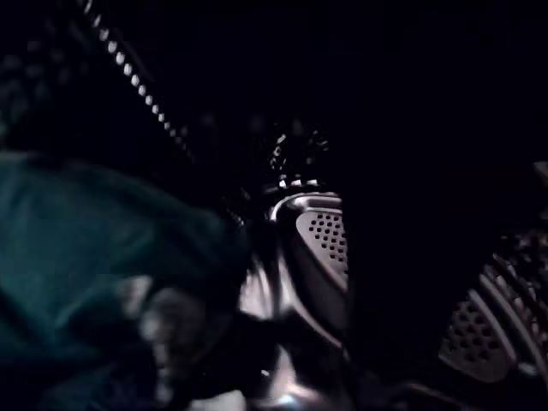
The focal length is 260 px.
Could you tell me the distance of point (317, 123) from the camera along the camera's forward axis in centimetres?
7.3

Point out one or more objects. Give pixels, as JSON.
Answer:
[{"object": "teal cloth", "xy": [86, 248]}]

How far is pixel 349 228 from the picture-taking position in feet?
0.30
